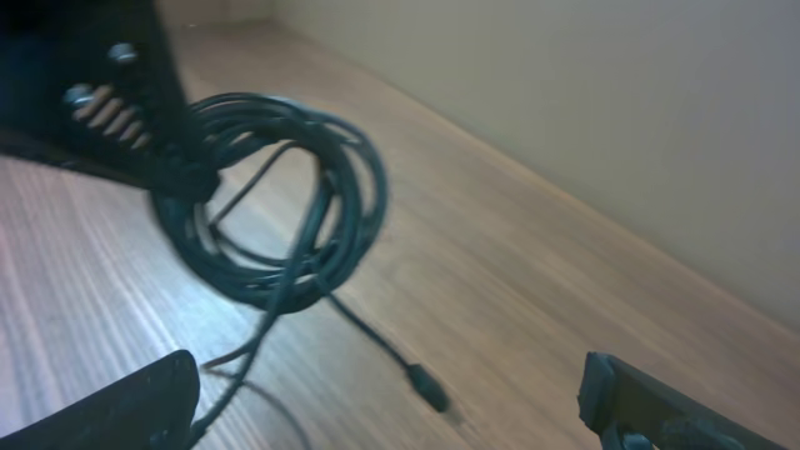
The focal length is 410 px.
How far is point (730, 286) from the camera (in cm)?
50.9
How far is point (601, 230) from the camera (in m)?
0.55
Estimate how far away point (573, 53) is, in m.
0.52
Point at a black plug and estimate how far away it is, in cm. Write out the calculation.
Location: (426, 385)
Opposite edges: (407, 367), (448, 408)
Size in the image = √((448 - 407)² + (408 - 367)²) = 58 px
Actual size ≈ 4.6 cm
Depth = focal length × actual size / size in the image = 410 × 4.6 / 58 = 32.5 cm
